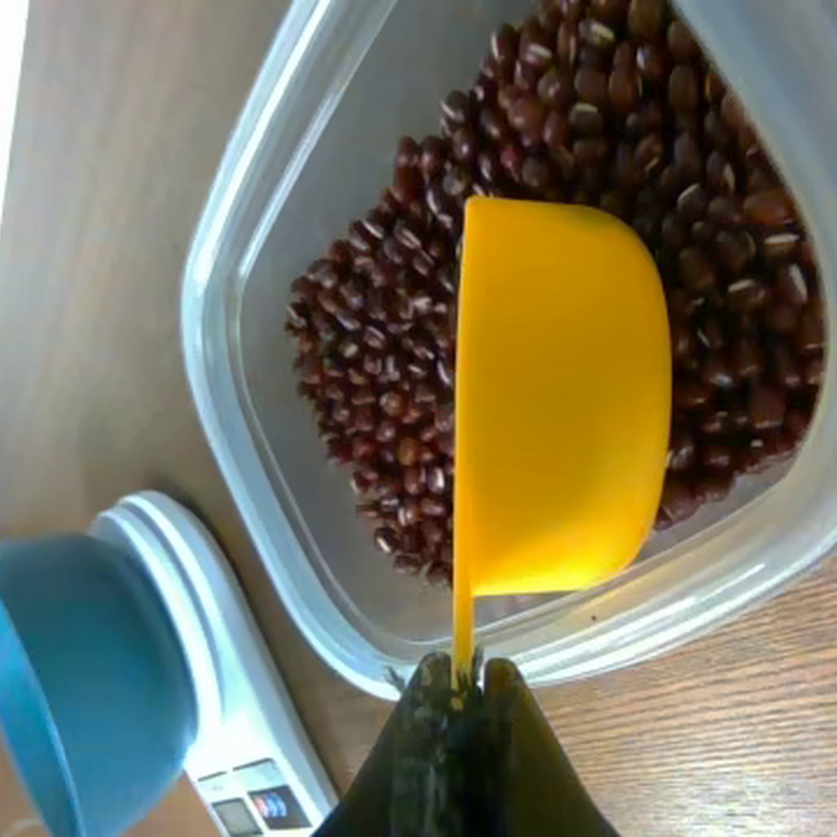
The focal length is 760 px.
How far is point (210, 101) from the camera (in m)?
0.30
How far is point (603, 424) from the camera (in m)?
0.11
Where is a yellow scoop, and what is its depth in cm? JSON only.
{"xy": [566, 347], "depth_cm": 10.6}
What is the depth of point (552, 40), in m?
0.13
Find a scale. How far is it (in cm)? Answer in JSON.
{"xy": [256, 770], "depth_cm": 38.0}
